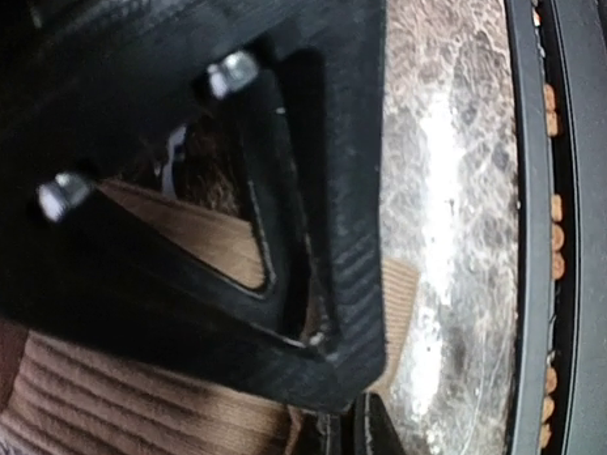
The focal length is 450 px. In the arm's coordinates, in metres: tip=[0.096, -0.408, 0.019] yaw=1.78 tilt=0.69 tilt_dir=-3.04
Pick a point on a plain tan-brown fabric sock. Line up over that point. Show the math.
Plain tan-brown fabric sock: pixel (117, 421)
Going straight down, the gripper lands at: (343, 400)
Error right in the image ≈ -0.060 m
Error up in the image ≈ -0.009 m
Image right, in the arm's axes = (cos(yaw), sin(yaw)) = (cos(1.78), sin(1.78)) = (-0.208, 0.978)
Image up, in the arm's axes = (-sin(yaw), cos(yaw)) = (-0.978, -0.208)
Move = error right · image right + error up · image up = -0.060 · (-0.208, 0.978) + (-0.009) · (-0.978, -0.208) = (0.021, -0.057) m
Goal = tip + move = (0.096, -0.408) + (0.021, -0.057) = (0.117, -0.465) m
Distance to move = √(0.021² + (-0.057)²) = 0.061 m
Lined up before moving (within 0.02 m)? 0.061 ≥ 0.02, so no
